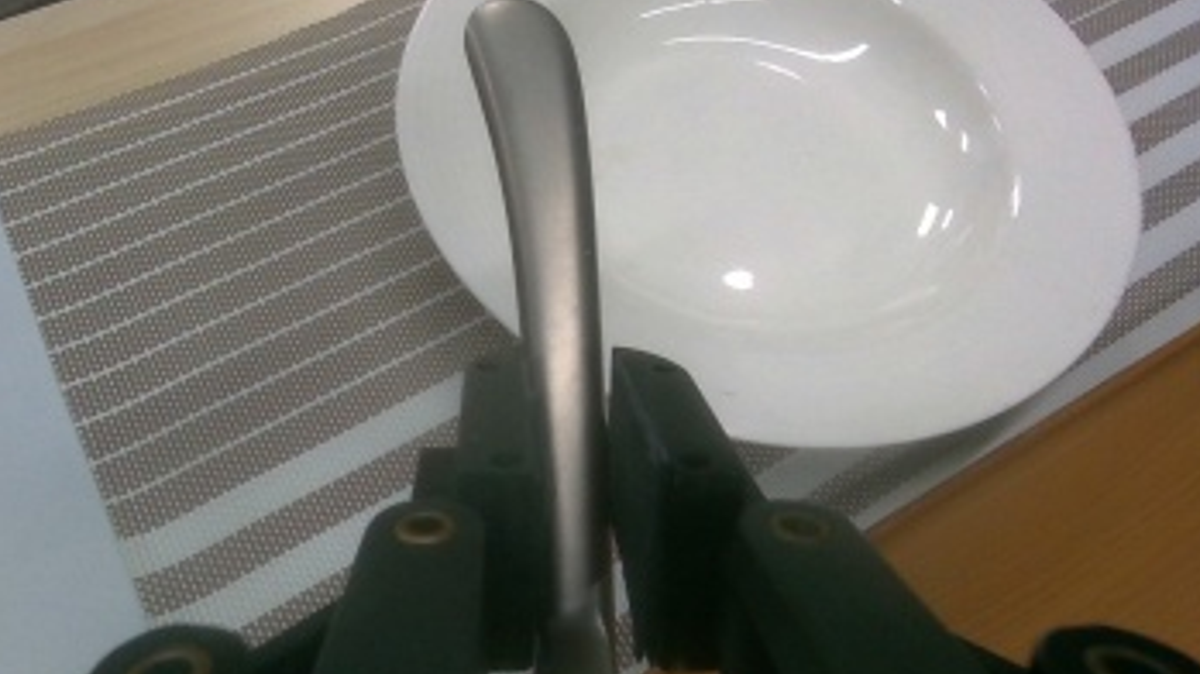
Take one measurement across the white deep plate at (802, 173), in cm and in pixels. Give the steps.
Real size ≈ 19.8 cm
Edge pixels: (417, 199), (1139, 199)
Size in the image = 1139 − 417 = 722 px
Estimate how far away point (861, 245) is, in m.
0.225
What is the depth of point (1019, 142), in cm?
22.0
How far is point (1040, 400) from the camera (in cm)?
21.1
